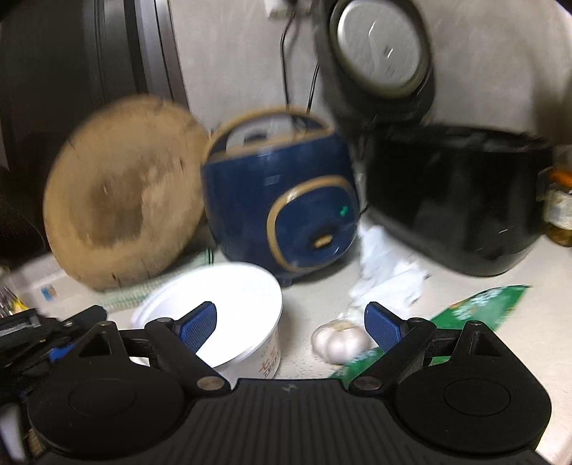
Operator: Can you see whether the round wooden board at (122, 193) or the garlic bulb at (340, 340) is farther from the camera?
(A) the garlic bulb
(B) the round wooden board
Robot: B
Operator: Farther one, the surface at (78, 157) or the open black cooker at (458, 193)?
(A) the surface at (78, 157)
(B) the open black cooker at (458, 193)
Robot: A
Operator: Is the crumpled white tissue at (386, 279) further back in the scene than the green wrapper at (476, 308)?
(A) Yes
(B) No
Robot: A
